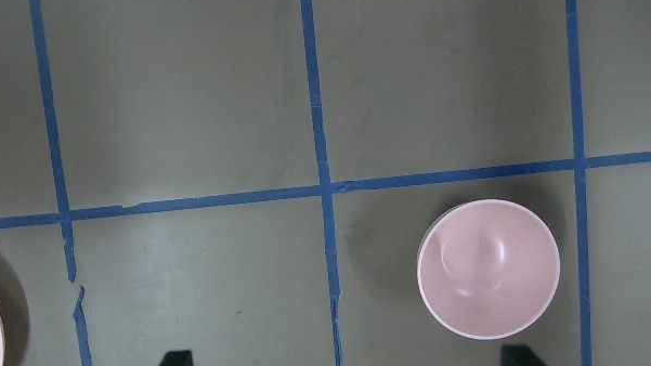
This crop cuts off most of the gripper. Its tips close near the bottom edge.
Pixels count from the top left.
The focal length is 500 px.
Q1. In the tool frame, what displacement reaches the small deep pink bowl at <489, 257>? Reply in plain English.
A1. The gripper should go 15.7 centimetres right, 4.9 centimetres down and 31.1 centimetres forward.

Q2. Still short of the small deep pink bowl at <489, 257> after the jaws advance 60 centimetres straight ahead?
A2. nope

